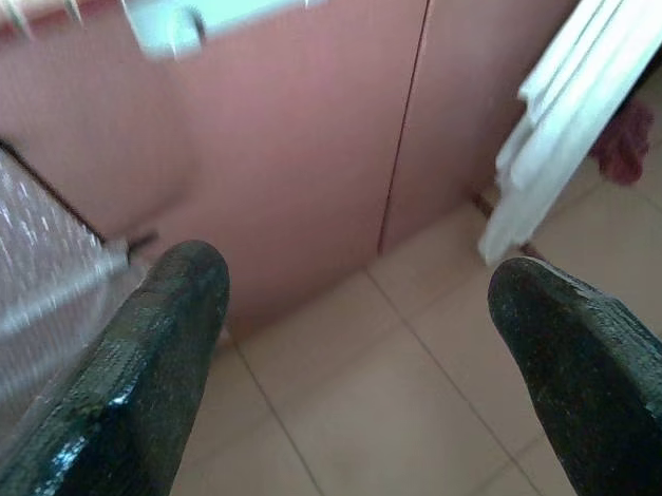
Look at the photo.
Comparing point (518, 161) and the pink cabinet doors at pixel (314, 133), the smaller distance from the camera belongs to the pink cabinet doors at pixel (314, 133).
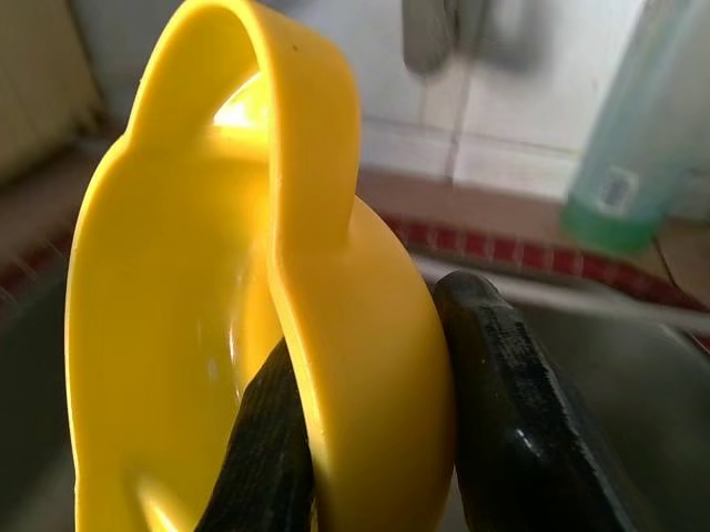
Comparing the yellow bowl at pixel (223, 299) and point (405, 110), the smaller distance from the camera belongs to the yellow bowl at pixel (223, 299).
